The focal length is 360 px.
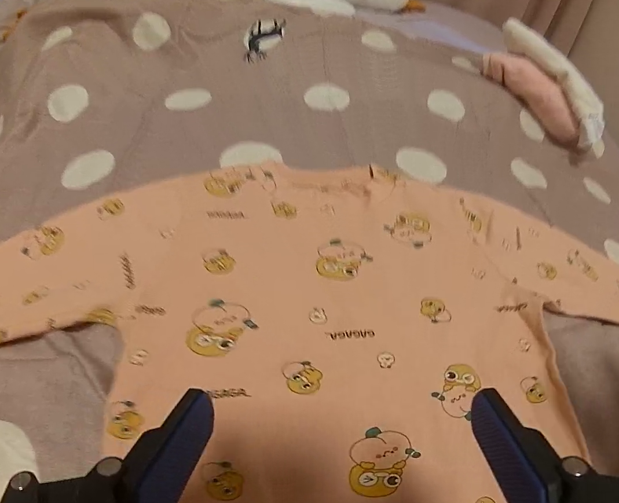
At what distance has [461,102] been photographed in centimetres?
53.7

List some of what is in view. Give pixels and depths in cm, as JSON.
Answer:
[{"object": "peach long-sleeved shirt", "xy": [323, 289], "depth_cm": 26.9}, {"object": "dotted bed cover", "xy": [184, 110], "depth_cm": 44.2}]

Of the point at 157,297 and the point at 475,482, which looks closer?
the point at 475,482

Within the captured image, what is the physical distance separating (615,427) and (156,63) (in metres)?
0.756

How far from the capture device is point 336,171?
0.377 m

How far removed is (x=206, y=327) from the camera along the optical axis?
0.235m

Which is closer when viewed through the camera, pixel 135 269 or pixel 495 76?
pixel 135 269

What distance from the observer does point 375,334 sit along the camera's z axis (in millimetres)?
247

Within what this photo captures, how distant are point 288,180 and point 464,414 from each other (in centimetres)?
26.7

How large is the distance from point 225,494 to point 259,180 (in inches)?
10.77

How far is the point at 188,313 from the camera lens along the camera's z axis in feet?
0.786

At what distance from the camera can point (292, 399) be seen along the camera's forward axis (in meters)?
0.208

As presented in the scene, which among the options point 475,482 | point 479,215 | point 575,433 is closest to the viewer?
point 475,482

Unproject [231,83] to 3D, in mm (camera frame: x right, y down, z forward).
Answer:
(-122, -257, 492)

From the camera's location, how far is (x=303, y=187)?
13.75 inches

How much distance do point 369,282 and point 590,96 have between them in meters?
0.609

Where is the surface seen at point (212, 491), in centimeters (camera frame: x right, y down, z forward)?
(-5.9, 13.1, 16.1)

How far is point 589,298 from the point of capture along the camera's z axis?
12.01 inches
